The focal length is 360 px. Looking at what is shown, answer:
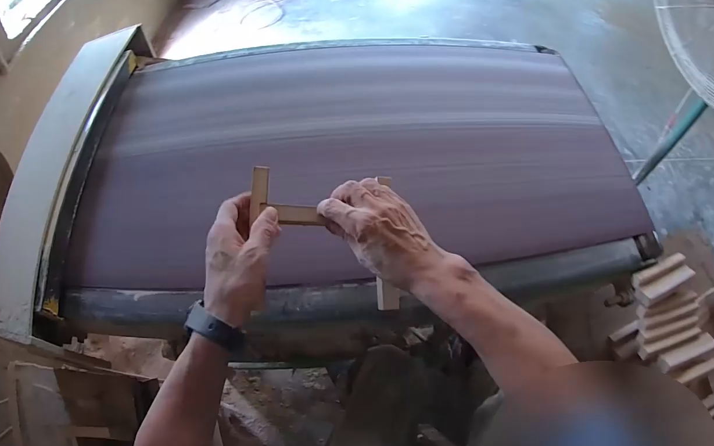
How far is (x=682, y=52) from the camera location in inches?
20.37

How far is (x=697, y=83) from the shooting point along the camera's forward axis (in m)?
0.504

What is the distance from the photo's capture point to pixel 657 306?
1.342ft

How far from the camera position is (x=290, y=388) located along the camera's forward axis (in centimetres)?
107.3

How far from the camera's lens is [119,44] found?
608mm

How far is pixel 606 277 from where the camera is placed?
0.431 m

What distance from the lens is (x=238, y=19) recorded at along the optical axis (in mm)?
2154

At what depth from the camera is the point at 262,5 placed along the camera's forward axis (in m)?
2.258

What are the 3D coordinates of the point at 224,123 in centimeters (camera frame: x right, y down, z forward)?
(-21.3, -15.0, 52.0)

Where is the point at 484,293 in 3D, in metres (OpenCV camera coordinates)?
(0.112, 0.065, 0.301)

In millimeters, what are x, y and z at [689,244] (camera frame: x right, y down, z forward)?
(799, 78, 587)

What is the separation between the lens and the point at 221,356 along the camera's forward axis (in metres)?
0.293
